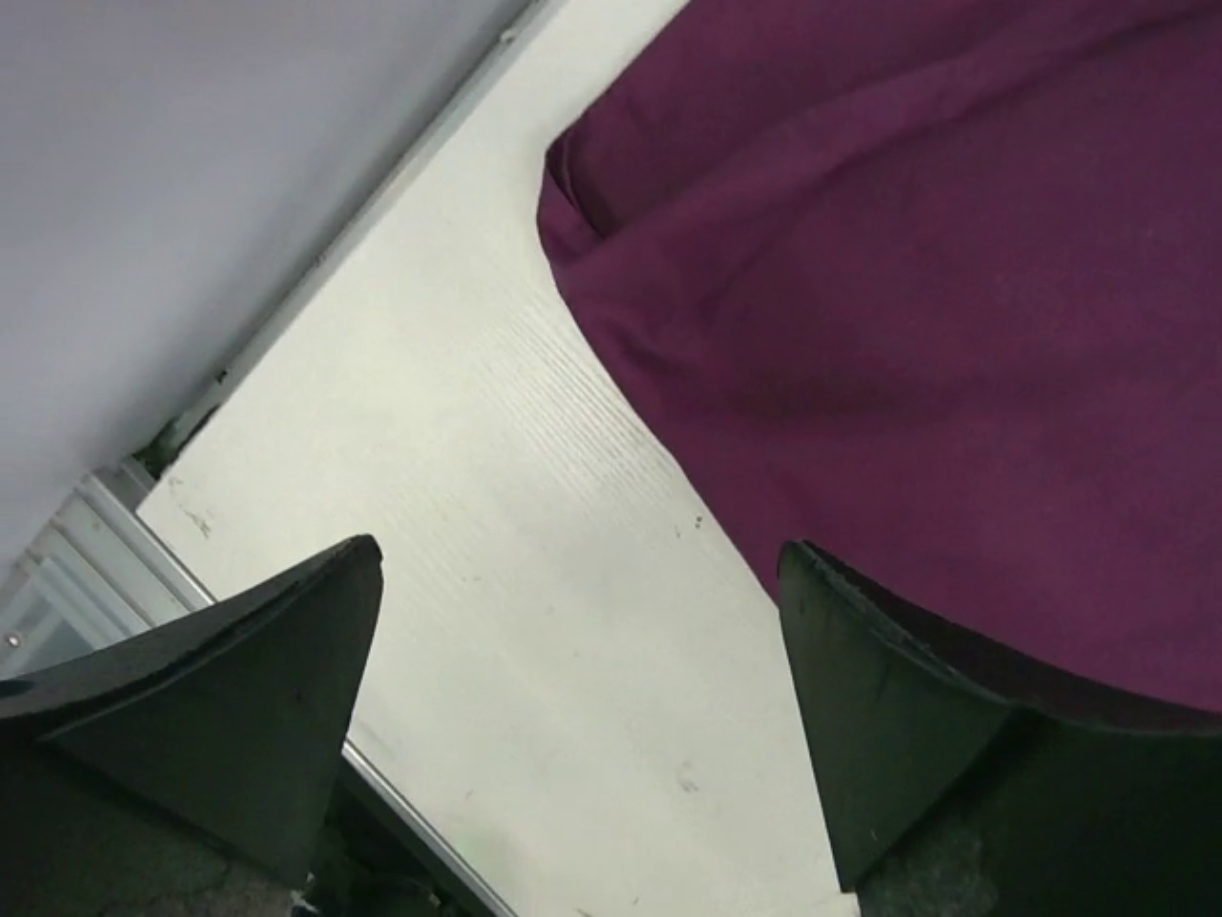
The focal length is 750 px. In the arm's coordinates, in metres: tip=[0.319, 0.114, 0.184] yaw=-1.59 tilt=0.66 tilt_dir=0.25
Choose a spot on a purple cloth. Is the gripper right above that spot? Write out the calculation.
Purple cloth: pixel (884, 249)
Where the gripper would land: (684, 410)
Gap right in the picture ≈ 0.072 m
Gap up in the picture ≈ 0.063 m
Picture right, in the arm's axes = (cos(yaw), sin(yaw)) = (cos(-1.59), sin(-1.59)) = (-0.019, -1.000)
Picture up, in the arm's axes = (-sin(yaw), cos(yaw)) = (1.000, -0.019)
Move = gap right × picture right + gap up × picture up = 0.072 × (-0.019, -1.000) + 0.063 × (1.000, -0.019) = (0.062, -0.073) m
Goal = tip + move = (0.319, 0.114) + (0.062, -0.073) = (0.381, 0.041) m
Distance to move = √(0.062² + (-0.073)²) = 0.096 m
Lined up (within 0.02 m)? 0.096 ≥ 0.02, so no
